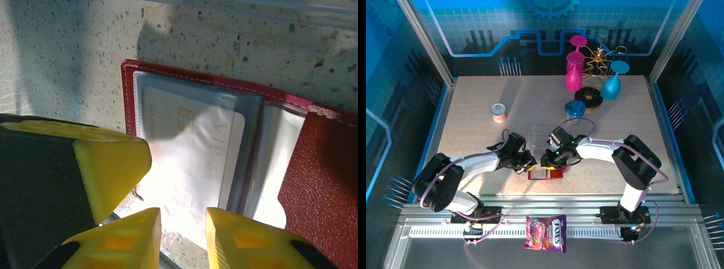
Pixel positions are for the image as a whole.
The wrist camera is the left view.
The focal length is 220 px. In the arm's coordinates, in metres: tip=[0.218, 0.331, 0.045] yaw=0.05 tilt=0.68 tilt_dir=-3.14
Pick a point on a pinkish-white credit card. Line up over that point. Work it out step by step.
Pinkish-white credit card: pixel (193, 162)
Where the gripper would land: (212, 190)
Offset right in the picture ≈ -0.011 m
Offset up in the picture ≈ 0.013 m
Picture right, in the arm's axes = (cos(yaw), sin(yaw)) = (cos(0.05), sin(0.05)) = (0.999, 0.050)
Picture up, in the arm's axes = (-sin(yaw), cos(yaw)) = (-0.050, 0.999)
Move = offset right × picture right + offset up × picture up = -0.011 × (0.999, 0.050) + 0.013 × (-0.050, 0.999) = (-0.012, 0.012) m
Target = tip + move = (0.218, 0.331) + (-0.012, 0.012) = (0.206, 0.343) m
Length of the move = √((-0.012)² + 0.012²) = 0.017 m
Lined up to begin with (within 0.02 m)? 0.017 < 0.02, so yes
